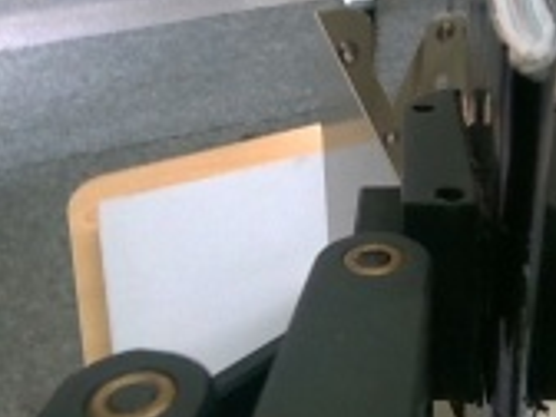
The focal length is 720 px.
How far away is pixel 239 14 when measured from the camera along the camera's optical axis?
68.45 inches

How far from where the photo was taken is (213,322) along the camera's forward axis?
39.1cm

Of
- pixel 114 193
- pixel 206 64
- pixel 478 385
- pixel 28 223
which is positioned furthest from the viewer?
pixel 206 64

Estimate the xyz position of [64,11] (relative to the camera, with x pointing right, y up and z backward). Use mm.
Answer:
(-477, 456, -1750)

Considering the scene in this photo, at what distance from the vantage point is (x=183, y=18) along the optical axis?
1.741 m

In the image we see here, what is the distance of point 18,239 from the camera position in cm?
132.0

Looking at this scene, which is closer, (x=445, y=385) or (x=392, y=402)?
(x=392, y=402)

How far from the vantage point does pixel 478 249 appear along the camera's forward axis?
8.1cm

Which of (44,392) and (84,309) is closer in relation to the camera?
(84,309)

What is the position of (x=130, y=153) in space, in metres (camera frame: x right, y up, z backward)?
(-0.268, 0.106, -1.438)

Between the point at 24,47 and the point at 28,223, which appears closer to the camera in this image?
the point at 28,223

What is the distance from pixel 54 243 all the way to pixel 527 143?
4.257 ft

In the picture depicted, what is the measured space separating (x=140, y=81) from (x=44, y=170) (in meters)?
0.291

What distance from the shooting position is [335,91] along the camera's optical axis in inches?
10.66

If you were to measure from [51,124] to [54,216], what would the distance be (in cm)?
25.3

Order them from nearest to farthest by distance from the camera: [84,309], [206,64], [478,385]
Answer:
[478,385], [84,309], [206,64]

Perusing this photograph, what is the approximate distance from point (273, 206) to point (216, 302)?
72mm

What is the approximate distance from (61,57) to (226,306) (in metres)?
1.391

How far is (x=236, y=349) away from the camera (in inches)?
14.87

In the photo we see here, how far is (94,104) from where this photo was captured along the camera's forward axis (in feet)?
5.082

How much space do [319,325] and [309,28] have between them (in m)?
1.677

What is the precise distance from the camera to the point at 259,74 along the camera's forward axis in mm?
1573

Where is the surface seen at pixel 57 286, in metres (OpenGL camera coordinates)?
(-0.338, -0.120, -1.244)
